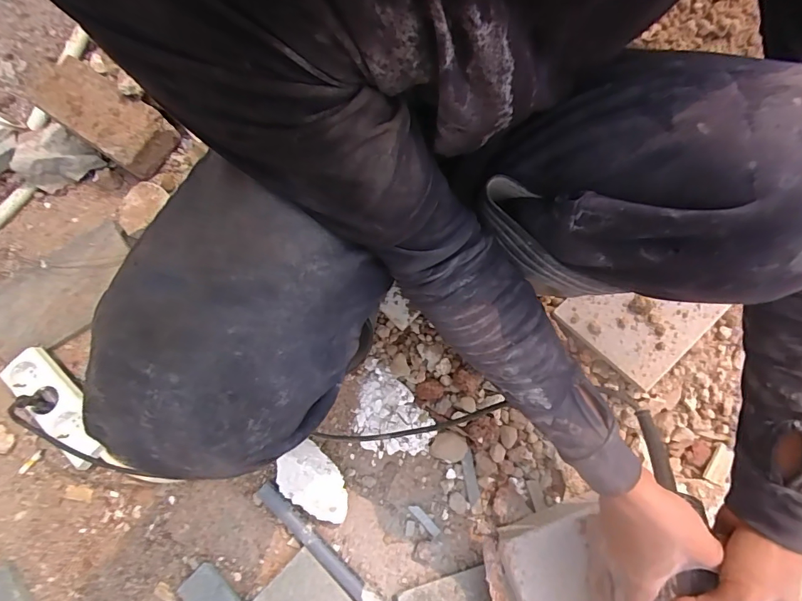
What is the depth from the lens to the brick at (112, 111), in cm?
69.9
